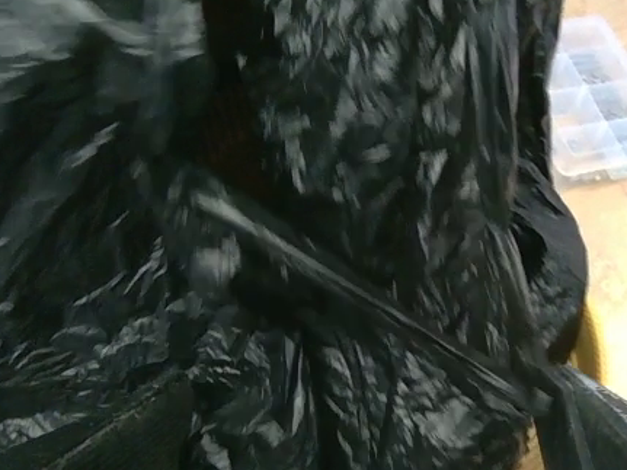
1. Tell me whether the trash bag located at <44, 90> sits left of the fingers.
1: Yes 2: No
1
2. Is the trash bag located at <44, 90> still farther away than 27 mm along the line the tool tip is pointing?
1: No 2: Yes
2
